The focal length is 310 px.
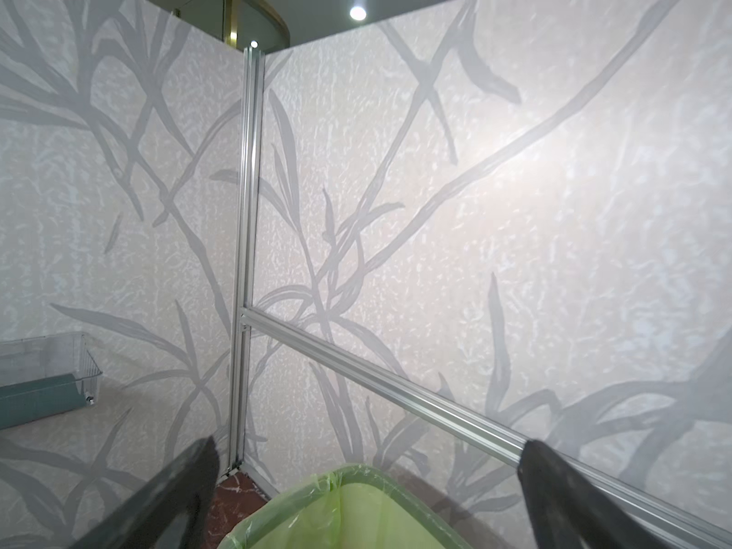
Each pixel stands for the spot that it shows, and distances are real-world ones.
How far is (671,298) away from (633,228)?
7.9 centimetres

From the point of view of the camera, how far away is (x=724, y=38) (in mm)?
296

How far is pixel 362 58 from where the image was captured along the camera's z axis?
1.740 ft

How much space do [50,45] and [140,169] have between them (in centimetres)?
18.2

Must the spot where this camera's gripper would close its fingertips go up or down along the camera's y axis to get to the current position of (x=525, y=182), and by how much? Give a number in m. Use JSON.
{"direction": "up", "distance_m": 0.163}

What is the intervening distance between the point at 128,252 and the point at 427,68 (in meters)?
0.599

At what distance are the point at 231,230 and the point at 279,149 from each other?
0.687 ft

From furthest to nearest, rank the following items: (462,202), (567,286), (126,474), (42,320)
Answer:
(126,474), (42,320), (462,202), (567,286)

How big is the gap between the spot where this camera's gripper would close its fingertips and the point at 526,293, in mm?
387

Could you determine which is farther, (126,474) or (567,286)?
(126,474)

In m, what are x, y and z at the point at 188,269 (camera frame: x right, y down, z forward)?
(-0.382, -0.009, 0.665)

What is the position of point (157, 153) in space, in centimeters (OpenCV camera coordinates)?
(-39.0, -21.2, 57.8)

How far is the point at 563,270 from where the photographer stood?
15.26 inches

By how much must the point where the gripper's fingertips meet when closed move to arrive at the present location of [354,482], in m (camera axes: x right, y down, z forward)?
(-0.015, 0.225, 0.342)

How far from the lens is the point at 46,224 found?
1.578 ft

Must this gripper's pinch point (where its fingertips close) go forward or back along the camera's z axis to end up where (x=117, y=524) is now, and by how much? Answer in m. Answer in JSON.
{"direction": "back", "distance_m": 0.032}

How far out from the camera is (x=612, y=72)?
34.5 cm

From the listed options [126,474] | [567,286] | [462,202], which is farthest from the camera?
[126,474]

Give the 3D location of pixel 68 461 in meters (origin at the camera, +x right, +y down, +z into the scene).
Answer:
(-0.546, 0.321, 0.560)

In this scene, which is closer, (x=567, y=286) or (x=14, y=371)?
(x=567, y=286)

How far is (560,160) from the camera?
1.249 ft

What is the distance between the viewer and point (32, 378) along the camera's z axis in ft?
1.623

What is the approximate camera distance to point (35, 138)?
454mm

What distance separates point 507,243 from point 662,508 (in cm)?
32.4

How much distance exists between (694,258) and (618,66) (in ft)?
0.684

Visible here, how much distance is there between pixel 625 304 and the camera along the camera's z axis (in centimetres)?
35.5

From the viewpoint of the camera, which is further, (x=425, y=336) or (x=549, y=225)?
(x=425, y=336)
